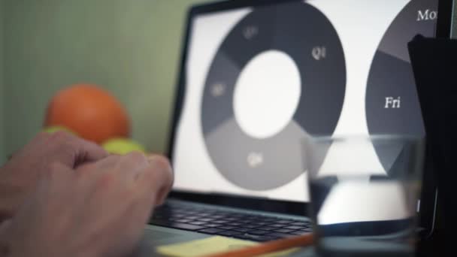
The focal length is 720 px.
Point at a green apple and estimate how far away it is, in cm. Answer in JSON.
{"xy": [122, 146], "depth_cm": 83.7}
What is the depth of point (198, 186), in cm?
79.2
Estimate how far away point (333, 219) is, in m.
0.52
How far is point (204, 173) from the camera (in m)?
0.79
